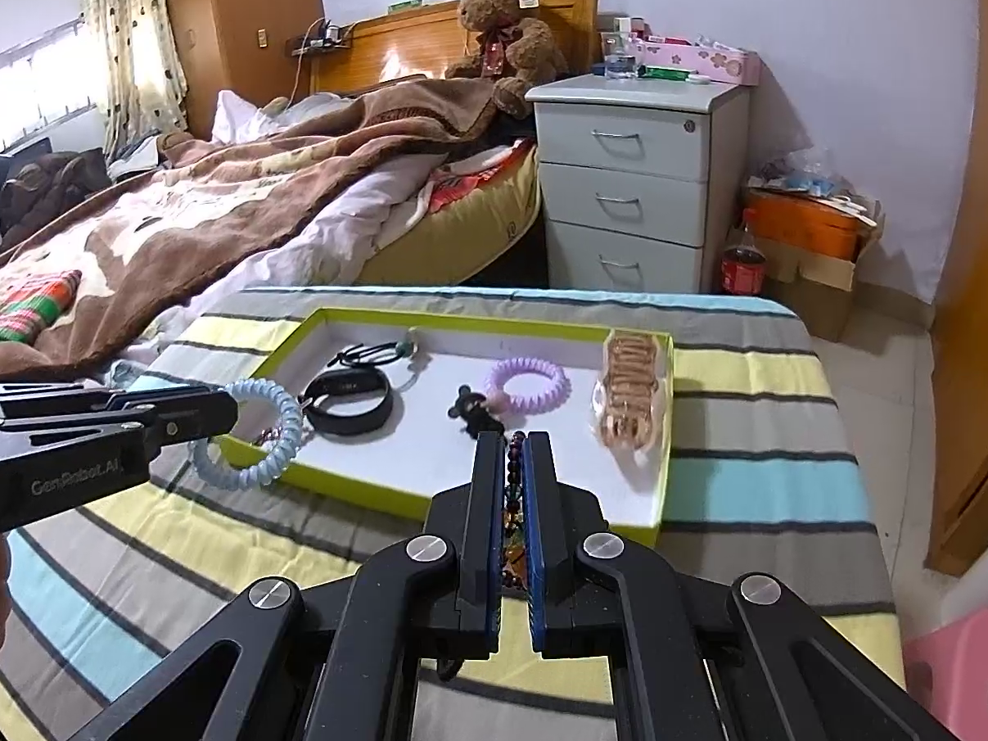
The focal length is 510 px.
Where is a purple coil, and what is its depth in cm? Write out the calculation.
Location: (503, 401)
Endpoints: (484, 386), (570, 386)
Size in the image = 570 - 484 = 86 px
Real size ≈ 5.6 cm
Depth = focal length × real size / size in the image = 510 × 5.6 / 86 = 33.2 cm
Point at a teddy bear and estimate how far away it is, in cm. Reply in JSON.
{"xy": [517, 54], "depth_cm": 106.3}
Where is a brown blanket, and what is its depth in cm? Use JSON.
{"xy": [149, 242], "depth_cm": 78.8}
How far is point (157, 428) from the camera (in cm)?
14.6
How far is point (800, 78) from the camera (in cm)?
101.6
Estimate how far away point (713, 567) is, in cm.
21.1
